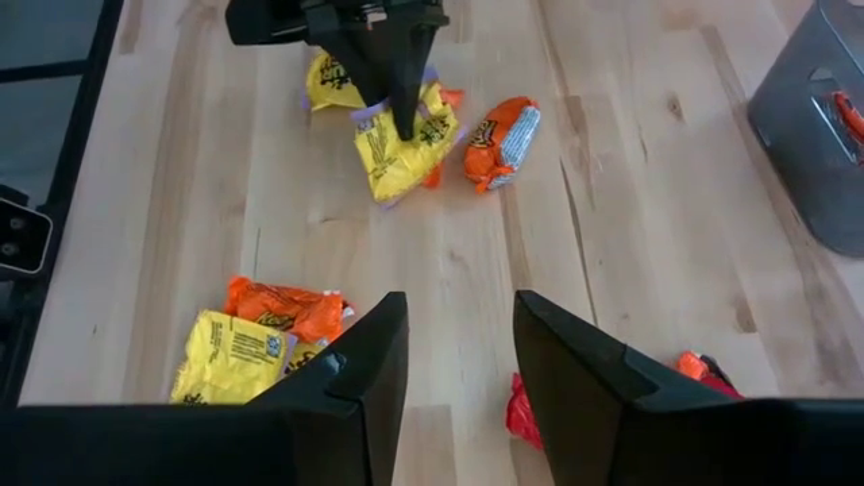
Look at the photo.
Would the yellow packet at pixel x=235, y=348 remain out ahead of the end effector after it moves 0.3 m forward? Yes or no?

No.

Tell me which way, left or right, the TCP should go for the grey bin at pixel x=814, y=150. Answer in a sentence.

The side of the gripper that the grey bin at pixel x=814, y=150 is on is the right.

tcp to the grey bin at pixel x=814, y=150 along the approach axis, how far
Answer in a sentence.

In the gripper's forward direction, the gap from the tips to the grey bin at pixel x=814, y=150 measures 0.147 m.

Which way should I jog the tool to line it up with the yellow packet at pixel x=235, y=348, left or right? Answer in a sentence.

For alignment with the yellow packet at pixel x=235, y=348, the direction of travel is left.

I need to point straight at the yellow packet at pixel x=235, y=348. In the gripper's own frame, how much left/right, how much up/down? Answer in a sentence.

The in-plane displacement from the gripper axis to the yellow packet at pixel x=235, y=348 amounts to 0.126 m to the left and 0.097 m down.

